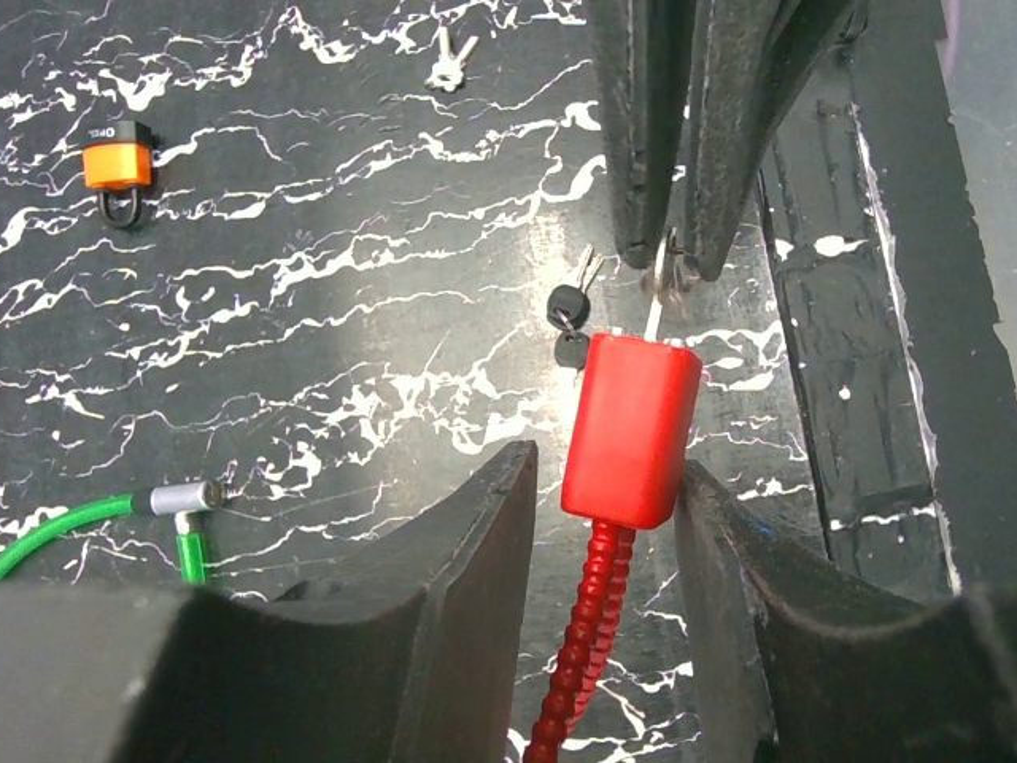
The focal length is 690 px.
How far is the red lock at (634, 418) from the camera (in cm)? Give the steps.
True size ≈ 2.9 cm
Endpoints: (614, 521), (649, 342)
Size in pixels = √((649 − 614)² + (521 − 342)²) = 182 px
Depth = focal length × true size ÷ size in pixels = 690 × 2.9 ÷ 182 = 11.0 cm
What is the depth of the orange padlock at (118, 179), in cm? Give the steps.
True size ≈ 7.2 cm
Endpoints: (118, 121), (118, 226)
Size in pixels = 226 − 121 = 105 px
Depth = focal length × true size ÷ size in pixels = 690 × 7.2 ÷ 105 = 47.3 cm
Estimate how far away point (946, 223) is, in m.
0.409
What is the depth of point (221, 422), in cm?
46.3
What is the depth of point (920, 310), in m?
0.406
